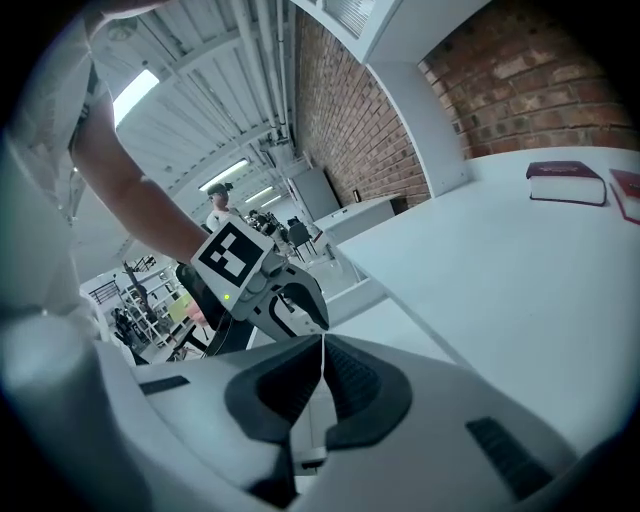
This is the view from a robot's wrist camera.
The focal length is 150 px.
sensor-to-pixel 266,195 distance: 3.41 metres
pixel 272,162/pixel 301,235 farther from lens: pixel 272,162
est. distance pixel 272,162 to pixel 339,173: 2.34 metres
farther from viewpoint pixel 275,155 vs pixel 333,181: pixel 275,155
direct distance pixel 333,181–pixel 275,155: 1.91 metres
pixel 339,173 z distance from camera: 1.80 metres
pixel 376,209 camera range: 0.94 metres
